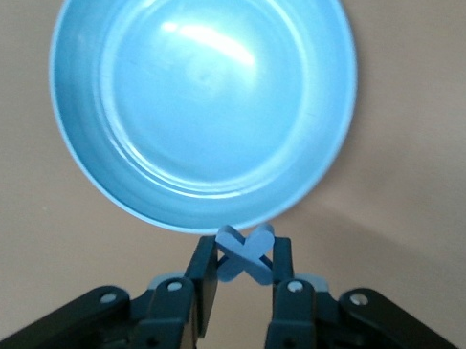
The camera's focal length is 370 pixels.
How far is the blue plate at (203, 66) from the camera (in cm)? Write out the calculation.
Actual size ≈ 19.7 cm
Edges: (51, 96), (353, 48)
Apparent size = sqrt((353 - 51)^2 + (96 - 48)^2) = 306 px
Distance = focal length * actual size / apparent size = 370 * 19.7 / 306 = 23.8 cm
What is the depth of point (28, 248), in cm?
29.4
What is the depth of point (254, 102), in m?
0.25
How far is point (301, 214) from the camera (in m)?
0.26
